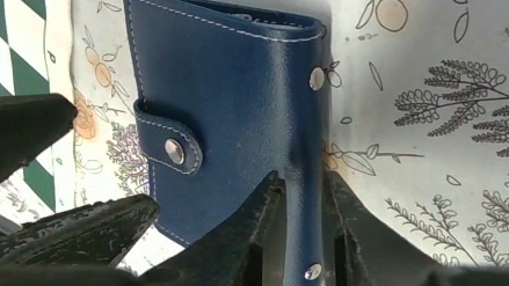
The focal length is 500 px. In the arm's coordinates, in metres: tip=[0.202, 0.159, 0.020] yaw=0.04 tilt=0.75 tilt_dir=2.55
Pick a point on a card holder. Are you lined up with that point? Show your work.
Card holder: pixel (227, 58)
Where the gripper would land, going straight down: (313, 173)
Error right in the image ≈ -0.028 m
Error up in the image ≈ 0.033 m
Image right, in the arm's axes = (cos(yaw), sin(yaw)) = (cos(0.04), sin(0.04)) = (0.999, 0.040)
Image up, in the arm's axes = (-sin(yaw), cos(yaw)) = (-0.040, 0.999)
Move = error right · image right + error up · image up = -0.028 · (0.999, 0.040) + 0.033 · (-0.040, 0.999) = (-0.029, 0.032) m
Target = tip + move = (0.202, 0.159) + (-0.029, 0.032) = (0.173, 0.191) m
Length of the move = √((-0.029)² + 0.032²) = 0.043 m
Lined up (within 0.02 m)? 0.043 ≥ 0.02, so no
